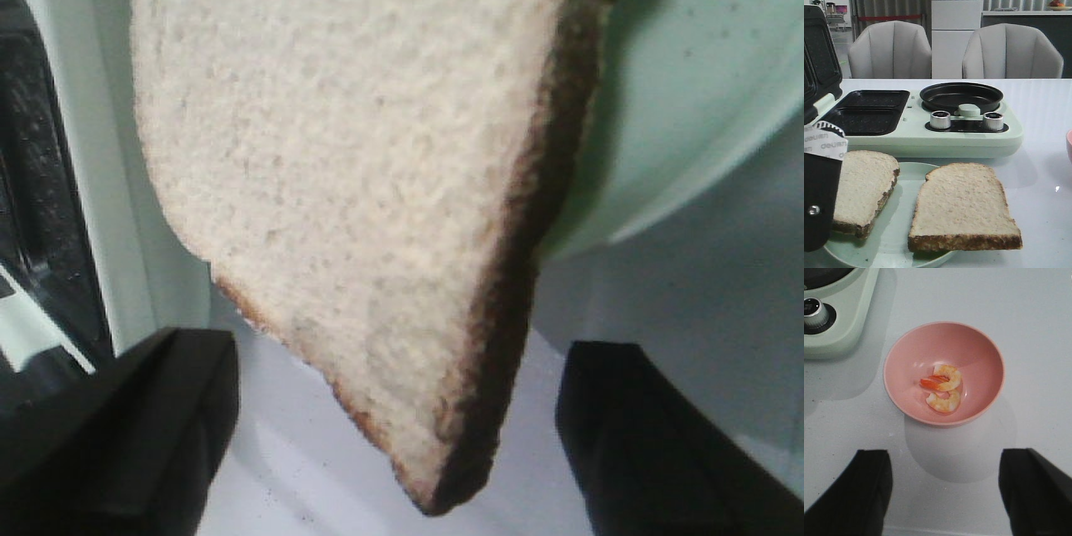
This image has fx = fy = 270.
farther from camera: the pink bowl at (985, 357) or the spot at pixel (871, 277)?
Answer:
the spot at pixel (871, 277)
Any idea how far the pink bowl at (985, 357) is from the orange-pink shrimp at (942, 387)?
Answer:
6.4 cm
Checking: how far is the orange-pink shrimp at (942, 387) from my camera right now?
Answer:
34.0 cm
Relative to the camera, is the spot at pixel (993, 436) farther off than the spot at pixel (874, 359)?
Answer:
no
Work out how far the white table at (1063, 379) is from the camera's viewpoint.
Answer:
35.8 cm
